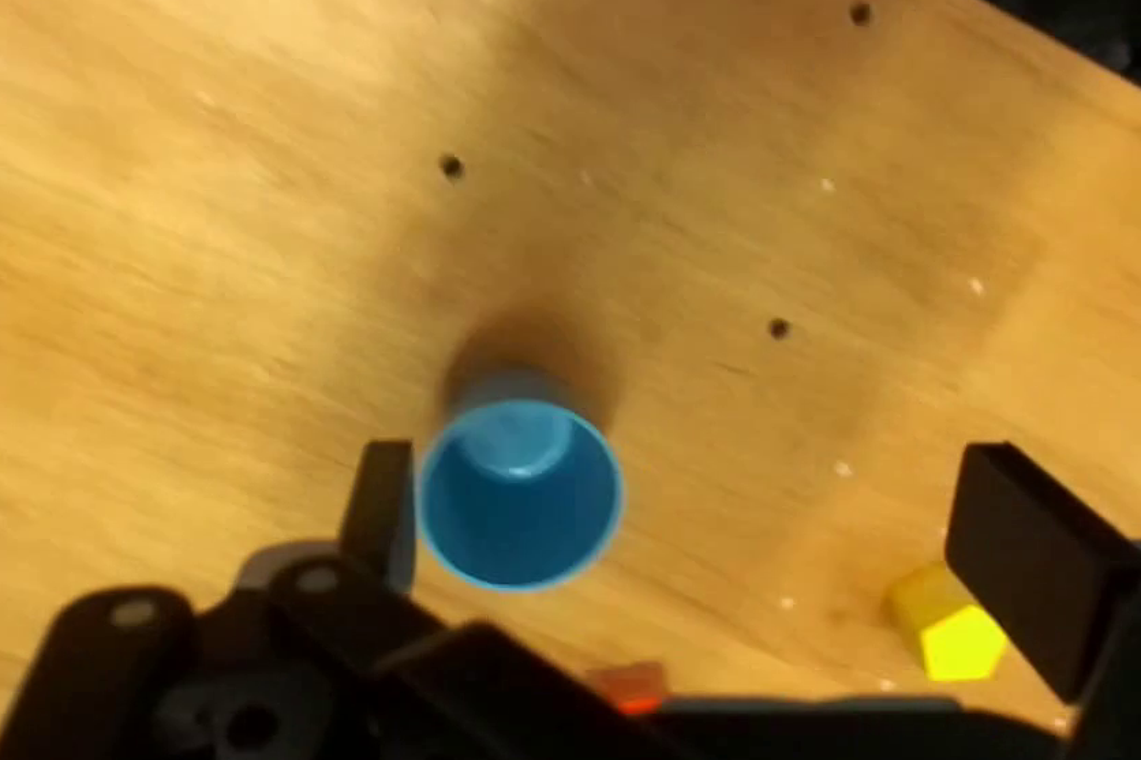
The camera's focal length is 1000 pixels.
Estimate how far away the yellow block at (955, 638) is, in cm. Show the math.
True size ≈ 5.8 cm
Endpoints: (914, 572), (980, 678)
Apparent size = √((980 - 914)² + (678 - 572)²) = 125 px
Distance = focal length × true size / apparent size = 1000 × 5.8 / 125 = 46.4 cm
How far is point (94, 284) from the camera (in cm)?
44.1
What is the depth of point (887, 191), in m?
0.43
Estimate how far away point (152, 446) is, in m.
0.46
